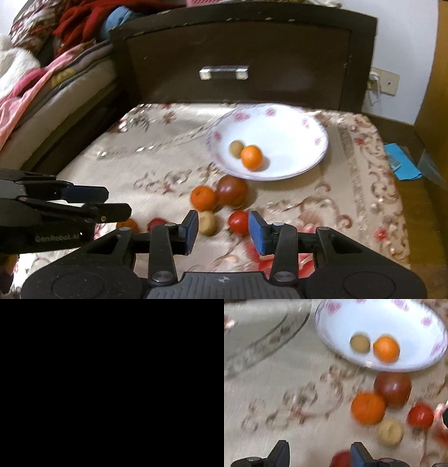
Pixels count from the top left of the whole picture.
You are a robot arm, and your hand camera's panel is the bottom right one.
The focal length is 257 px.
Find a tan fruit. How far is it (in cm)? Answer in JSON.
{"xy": [390, 432], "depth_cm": 23.8}
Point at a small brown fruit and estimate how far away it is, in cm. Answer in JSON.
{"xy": [359, 342], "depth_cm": 30.9}
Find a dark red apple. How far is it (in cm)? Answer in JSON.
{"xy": [393, 387], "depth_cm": 25.8}
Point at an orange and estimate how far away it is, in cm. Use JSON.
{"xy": [386, 348], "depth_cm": 28.9}
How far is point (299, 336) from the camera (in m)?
0.35
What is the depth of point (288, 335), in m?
0.35
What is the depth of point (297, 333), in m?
0.35
